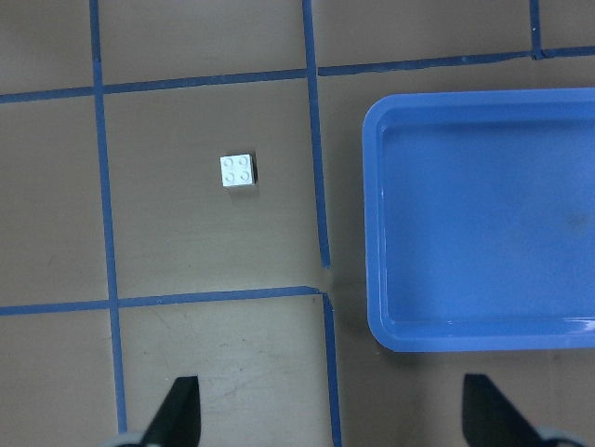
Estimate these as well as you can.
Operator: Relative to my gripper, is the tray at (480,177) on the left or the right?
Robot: right
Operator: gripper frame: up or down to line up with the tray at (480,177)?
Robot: up
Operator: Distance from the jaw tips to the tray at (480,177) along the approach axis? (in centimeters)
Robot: roughly 31.9 cm
